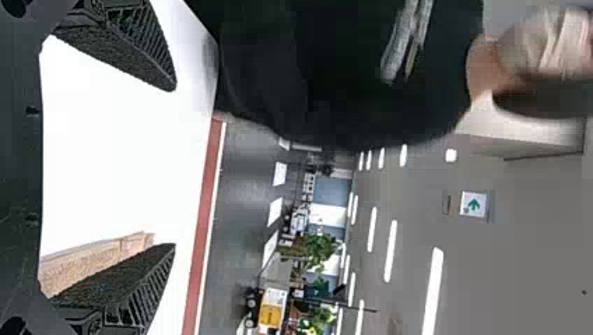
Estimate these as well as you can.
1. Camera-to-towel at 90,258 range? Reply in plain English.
Close to 34 cm.
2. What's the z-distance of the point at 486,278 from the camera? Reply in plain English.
Depth: 283 cm.
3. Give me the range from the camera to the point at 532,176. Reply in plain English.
Looks like 238 cm.
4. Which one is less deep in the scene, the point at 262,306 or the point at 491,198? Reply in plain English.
It looks like the point at 491,198 is nearer.
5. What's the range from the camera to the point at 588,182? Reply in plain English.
188 cm or so.
